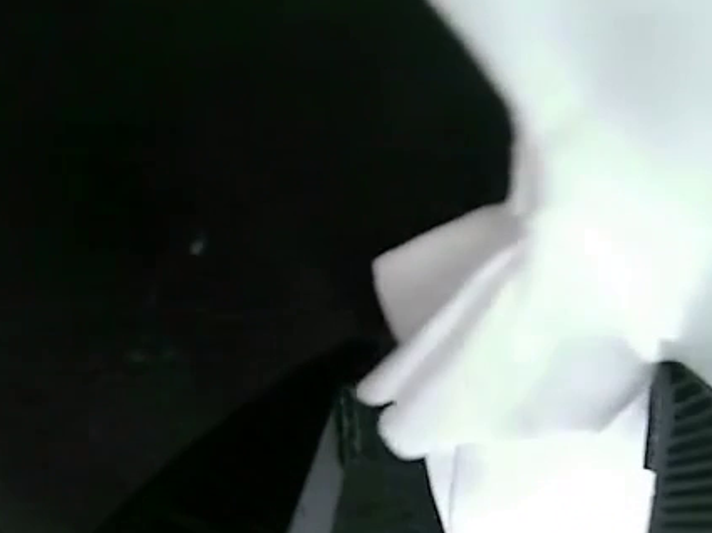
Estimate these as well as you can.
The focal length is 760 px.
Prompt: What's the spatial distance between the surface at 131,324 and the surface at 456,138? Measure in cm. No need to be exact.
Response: 7

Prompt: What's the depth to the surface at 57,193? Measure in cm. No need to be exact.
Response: 12

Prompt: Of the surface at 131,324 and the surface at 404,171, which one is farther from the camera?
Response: surface at 131,324

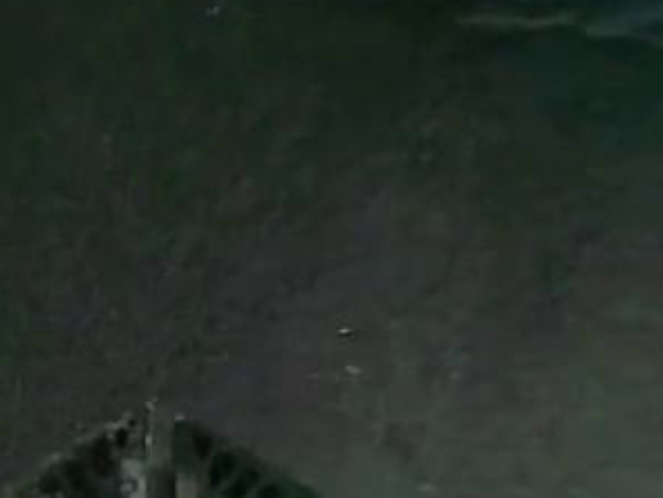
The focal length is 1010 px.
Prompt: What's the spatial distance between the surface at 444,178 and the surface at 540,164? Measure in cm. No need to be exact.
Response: 2

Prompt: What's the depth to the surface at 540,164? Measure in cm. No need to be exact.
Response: 23

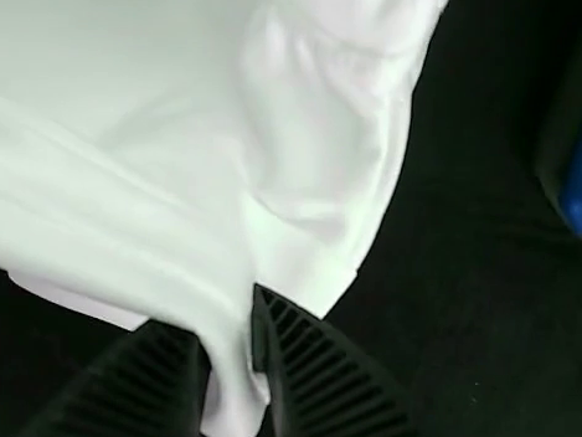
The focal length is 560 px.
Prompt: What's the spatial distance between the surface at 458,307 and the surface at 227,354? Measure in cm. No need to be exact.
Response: 14

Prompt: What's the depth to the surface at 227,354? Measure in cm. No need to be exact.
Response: 12

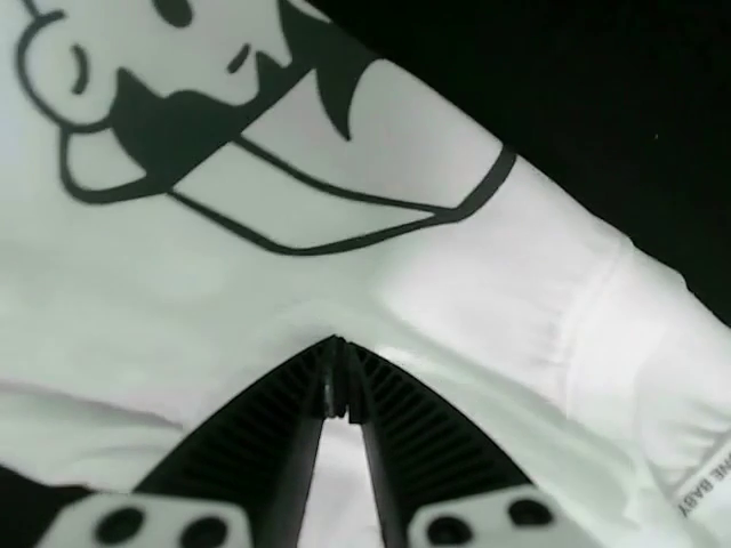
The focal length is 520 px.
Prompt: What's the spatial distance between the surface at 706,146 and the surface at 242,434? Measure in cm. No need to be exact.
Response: 15

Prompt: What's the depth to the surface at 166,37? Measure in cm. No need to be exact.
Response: 14

